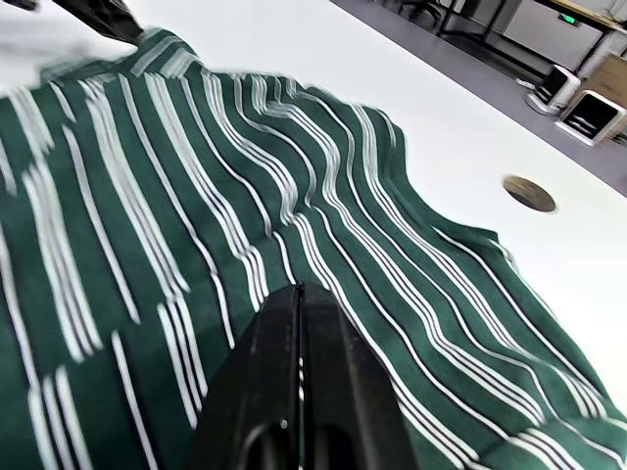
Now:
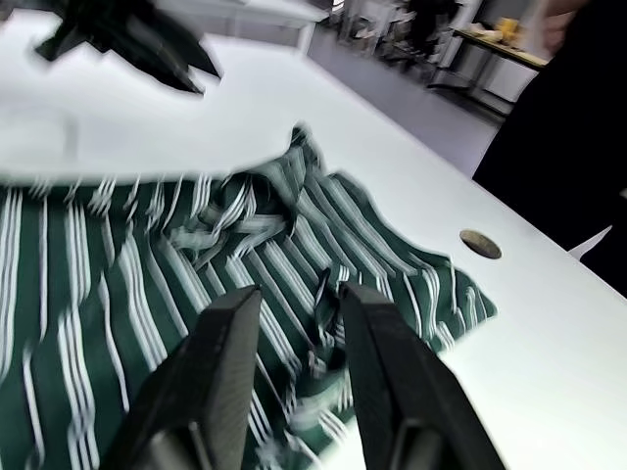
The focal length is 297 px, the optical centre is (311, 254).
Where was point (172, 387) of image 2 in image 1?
on the gripper
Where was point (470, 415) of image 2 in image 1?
on the gripper
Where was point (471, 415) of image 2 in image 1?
on the gripper
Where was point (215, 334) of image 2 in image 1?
on the gripper
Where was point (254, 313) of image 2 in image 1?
on the gripper
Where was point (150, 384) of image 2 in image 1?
on the gripper
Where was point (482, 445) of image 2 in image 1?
on the gripper
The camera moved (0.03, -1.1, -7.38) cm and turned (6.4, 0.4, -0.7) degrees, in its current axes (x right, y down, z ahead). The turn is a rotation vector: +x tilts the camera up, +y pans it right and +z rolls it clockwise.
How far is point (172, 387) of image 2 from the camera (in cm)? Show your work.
In image 1: it moves with the camera, so can't triangulate
Depth ≈ 5.8 cm
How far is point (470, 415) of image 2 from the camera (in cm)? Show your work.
In image 1: it moves with the camera, so can't triangulate
Depth ≈ 5.5 cm
